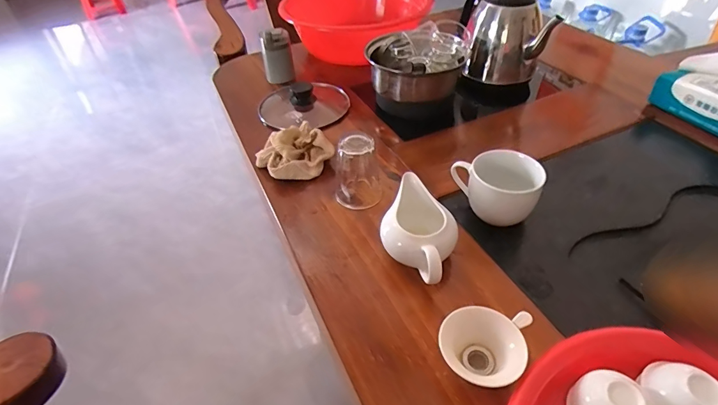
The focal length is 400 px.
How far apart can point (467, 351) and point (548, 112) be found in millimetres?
483

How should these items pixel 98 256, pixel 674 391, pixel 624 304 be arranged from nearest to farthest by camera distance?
pixel 674 391
pixel 624 304
pixel 98 256

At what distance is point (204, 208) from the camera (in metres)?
1.558

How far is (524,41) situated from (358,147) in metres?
0.385

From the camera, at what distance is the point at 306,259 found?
44.0 centimetres

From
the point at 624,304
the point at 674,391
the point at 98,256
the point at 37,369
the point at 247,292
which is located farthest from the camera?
the point at 98,256

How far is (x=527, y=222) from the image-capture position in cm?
46.8

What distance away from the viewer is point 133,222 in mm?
1507

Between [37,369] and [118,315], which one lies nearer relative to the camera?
[37,369]

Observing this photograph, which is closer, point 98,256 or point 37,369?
point 37,369

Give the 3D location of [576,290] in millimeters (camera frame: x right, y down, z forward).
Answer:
(220, 88, 405)

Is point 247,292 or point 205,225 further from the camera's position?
point 205,225

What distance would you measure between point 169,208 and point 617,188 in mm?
1504

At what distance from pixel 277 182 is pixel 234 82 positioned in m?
0.362

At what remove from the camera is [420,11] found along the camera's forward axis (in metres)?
0.779

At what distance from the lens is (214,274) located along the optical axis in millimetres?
1387

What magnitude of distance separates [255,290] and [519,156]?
39.50 inches

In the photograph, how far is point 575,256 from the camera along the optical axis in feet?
1.431

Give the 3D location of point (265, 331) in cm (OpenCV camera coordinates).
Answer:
(-26.9, 37.0, 114.6)

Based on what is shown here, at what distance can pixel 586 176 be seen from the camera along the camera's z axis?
522mm

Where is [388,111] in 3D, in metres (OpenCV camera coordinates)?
(0.050, -0.156, 0.677)

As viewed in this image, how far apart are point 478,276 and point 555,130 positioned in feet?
1.278

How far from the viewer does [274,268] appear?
1289 millimetres
